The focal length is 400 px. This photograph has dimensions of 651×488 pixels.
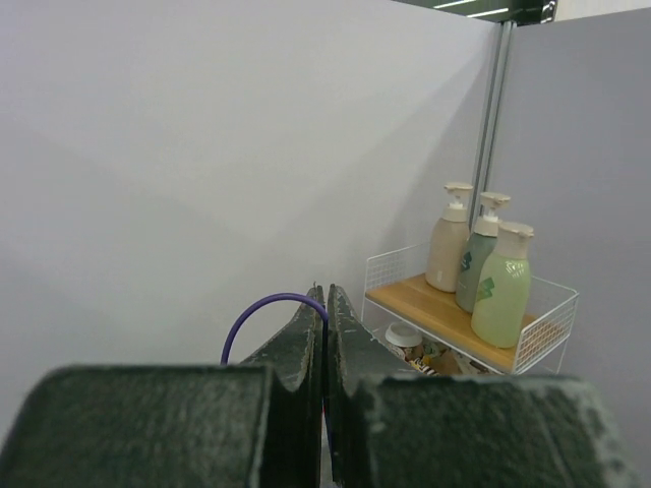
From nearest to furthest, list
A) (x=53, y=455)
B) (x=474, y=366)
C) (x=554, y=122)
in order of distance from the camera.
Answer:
(x=53, y=455), (x=474, y=366), (x=554, y=122)

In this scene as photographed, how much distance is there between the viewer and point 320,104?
70.1cm

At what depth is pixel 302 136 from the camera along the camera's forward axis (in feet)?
2.30

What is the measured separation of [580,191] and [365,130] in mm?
448

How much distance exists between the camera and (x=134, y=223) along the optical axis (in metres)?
0.59

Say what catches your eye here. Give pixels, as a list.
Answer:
- thin purple cable [267,302]

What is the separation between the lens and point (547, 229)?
857 millimetres

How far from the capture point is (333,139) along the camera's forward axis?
73.7cm

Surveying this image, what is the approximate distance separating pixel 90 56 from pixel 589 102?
0.84 meters

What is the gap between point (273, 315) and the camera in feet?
2.54

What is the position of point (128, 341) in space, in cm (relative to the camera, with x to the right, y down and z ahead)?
(-32.6, 15.4, 63.5)

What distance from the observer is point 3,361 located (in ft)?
1.80

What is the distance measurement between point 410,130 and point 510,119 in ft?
0.81

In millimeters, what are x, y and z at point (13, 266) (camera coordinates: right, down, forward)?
(-422, 29, 524)

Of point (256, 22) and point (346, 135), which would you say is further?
point (346, 135)

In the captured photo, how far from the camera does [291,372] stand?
7.4 cm

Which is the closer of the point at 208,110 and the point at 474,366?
the point at 208,110

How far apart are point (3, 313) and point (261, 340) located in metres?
0.40
